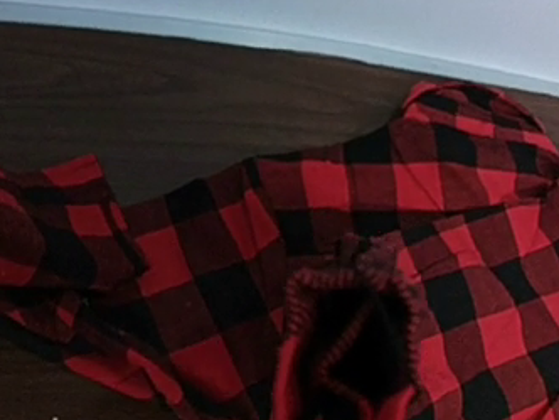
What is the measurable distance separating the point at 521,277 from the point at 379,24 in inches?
9.98

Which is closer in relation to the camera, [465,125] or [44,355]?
[44,355]

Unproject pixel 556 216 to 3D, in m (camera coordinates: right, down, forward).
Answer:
(0.232, 0.008, 0.439)

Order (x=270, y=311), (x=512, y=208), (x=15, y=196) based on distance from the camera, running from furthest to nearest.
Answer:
(x=512, y=208) > (x=270, y=311) > (x=15, y=196)

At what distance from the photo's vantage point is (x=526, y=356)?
1.263 ft

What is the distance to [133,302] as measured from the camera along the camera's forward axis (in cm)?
33.8

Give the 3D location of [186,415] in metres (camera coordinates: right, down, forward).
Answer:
(-0.052, 0.110, 0.291)

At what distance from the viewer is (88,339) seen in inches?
11.34

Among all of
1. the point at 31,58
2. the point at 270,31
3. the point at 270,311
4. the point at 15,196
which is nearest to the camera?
the point at 15,196

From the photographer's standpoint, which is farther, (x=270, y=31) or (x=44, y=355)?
(x=270, y=31)

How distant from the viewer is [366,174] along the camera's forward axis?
0.424 meters

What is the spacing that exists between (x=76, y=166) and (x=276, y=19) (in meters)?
0.220

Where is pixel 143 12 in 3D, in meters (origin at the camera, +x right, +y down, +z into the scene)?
(-0.118, -0.164, 0.453)

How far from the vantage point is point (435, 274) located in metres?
0.398

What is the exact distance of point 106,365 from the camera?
0.309 meters

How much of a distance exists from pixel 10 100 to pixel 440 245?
0.332 m

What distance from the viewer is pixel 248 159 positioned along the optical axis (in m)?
0.398

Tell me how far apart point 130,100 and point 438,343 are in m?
0.279

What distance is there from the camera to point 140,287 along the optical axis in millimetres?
343

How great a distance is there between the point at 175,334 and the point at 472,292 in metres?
0.214

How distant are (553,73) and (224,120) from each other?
377mm

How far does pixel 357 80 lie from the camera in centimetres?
47.1

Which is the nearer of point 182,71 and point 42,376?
point 42,376
